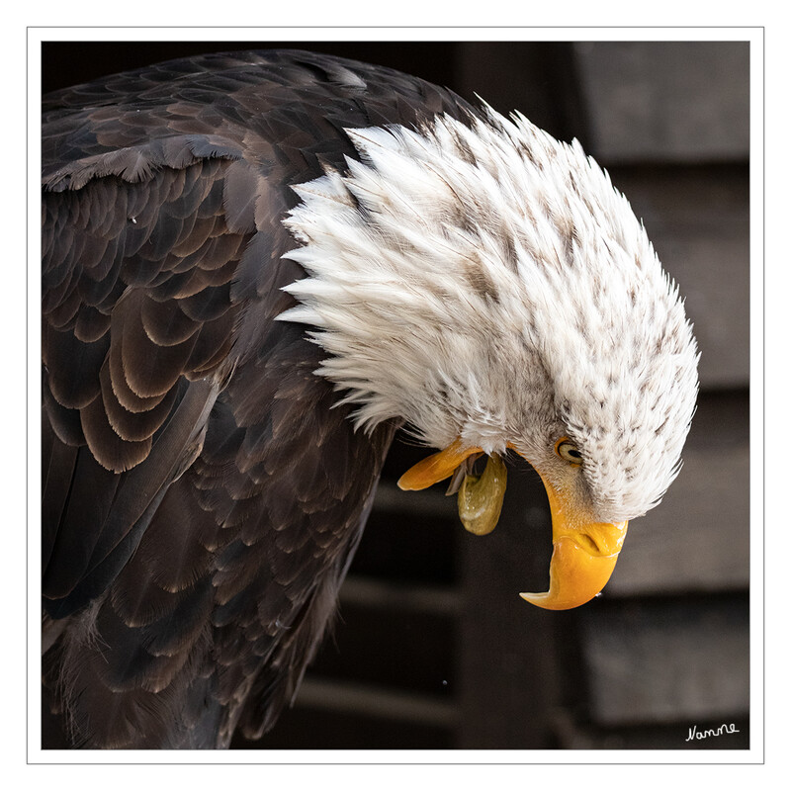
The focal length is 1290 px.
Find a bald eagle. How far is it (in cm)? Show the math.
Pixel: (313, 367)
Edge pixels: (46, 594), (575, 144)
Size in pixels = sqrt((575 - 46)**2 + (594 - 144)**2) = 695 px
True size ~ 34.0 cm
Depth = focal length * true size / size in pixels = 1290 * 34.0 / 695 = 63.1 cm
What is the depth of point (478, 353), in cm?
62.3
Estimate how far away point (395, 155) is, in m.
0.636
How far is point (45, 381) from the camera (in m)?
0.633
